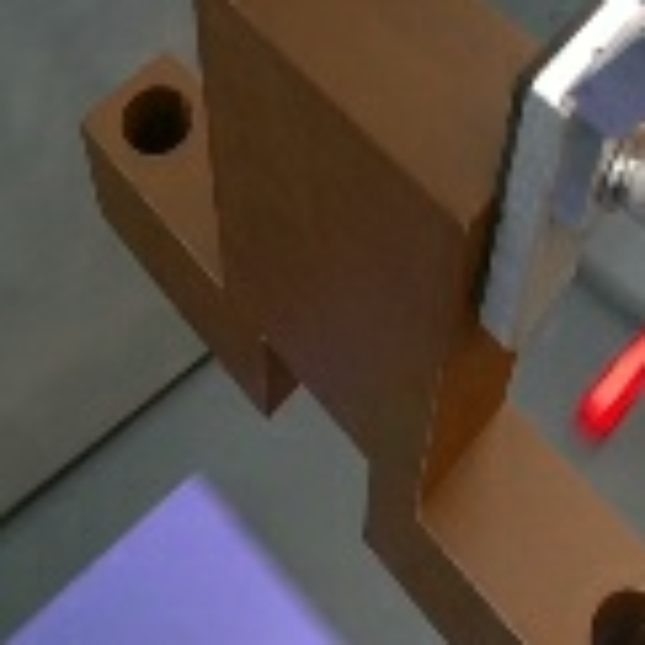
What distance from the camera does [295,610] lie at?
0.384m

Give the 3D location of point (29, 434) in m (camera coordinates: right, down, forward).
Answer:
(-0.161, 0.046, 0.457)

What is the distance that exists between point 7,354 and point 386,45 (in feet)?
1.203

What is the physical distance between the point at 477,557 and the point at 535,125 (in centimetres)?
8.6

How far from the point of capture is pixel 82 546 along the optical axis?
1.480 ft

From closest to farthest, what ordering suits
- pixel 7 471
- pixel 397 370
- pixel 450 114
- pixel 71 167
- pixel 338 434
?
pixel 450 114 < pixel 397 370 < pixel 7 471 < pixel 71 167 < pixel 338 434

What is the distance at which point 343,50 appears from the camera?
134mm

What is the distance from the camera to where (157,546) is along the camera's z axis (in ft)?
1.290

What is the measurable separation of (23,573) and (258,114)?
1.139 feet

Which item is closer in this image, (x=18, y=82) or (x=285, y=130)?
(x=285, y=130)

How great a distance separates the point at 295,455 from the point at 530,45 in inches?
15.26

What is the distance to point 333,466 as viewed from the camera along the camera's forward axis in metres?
0.506

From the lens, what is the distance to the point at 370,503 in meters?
0.191

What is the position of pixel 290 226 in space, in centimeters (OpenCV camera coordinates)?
(-0.6, -1.4, 15.9)

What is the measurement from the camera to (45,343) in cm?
46.4

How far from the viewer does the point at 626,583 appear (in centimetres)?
17.2

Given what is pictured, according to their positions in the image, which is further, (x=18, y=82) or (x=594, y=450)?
(x=594, y=450)

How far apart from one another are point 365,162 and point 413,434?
4.7 cm

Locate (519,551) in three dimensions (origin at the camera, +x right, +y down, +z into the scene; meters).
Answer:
(0.041, 0.036, 0.175)

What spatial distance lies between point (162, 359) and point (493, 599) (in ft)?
1.216

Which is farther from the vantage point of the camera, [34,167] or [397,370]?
[34,167]

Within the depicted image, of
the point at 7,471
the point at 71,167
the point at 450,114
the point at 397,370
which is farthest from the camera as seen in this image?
the point at 71,167

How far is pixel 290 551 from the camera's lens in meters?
0.468
